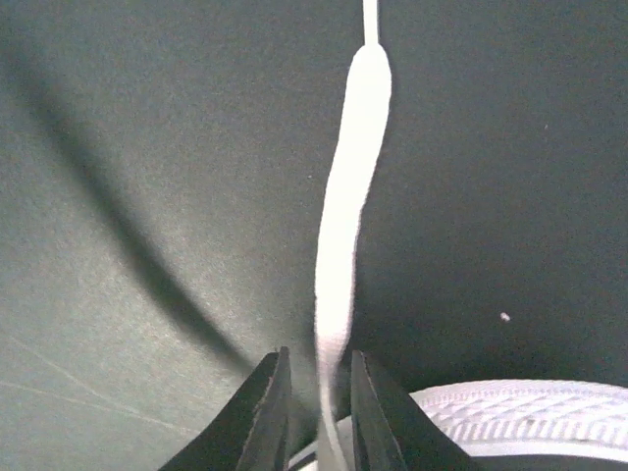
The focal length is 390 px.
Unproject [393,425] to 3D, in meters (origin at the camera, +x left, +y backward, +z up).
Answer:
(-0.013, -0.058, -0.029)

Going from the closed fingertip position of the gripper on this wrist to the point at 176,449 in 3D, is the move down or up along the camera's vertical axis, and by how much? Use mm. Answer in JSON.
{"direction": "down", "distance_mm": 33}

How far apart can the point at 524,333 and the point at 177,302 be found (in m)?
0.098

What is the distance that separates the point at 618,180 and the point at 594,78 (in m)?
0.027

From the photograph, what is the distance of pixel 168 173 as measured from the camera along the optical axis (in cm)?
10.4

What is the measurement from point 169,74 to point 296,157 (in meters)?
0.040

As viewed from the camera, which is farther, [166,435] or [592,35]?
[166,435]

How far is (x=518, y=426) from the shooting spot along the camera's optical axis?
0.085 meters

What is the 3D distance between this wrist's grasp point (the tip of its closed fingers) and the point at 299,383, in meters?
0.020

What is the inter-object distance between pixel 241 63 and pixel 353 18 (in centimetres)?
3.0

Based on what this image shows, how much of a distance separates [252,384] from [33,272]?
0.267ft

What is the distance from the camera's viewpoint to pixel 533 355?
10.7cm

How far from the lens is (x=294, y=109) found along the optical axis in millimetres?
100

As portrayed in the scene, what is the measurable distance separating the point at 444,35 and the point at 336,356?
90 millimetres

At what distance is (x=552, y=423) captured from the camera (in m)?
0.084

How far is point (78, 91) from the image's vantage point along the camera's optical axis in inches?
4.00

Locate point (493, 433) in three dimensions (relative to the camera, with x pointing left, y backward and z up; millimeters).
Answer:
(-41, -86, -44)

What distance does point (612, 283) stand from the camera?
0.102 meters

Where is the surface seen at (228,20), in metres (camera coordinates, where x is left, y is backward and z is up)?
(0.021, -0.097, 0.055)

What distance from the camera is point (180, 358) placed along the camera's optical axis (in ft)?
0.370

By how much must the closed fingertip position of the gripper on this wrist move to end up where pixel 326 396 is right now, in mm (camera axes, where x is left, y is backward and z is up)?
(-2, -16, -13)

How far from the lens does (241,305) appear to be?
0.358 ft

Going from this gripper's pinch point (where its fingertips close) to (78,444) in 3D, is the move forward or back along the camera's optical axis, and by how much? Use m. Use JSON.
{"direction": "forward", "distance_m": 0.024}
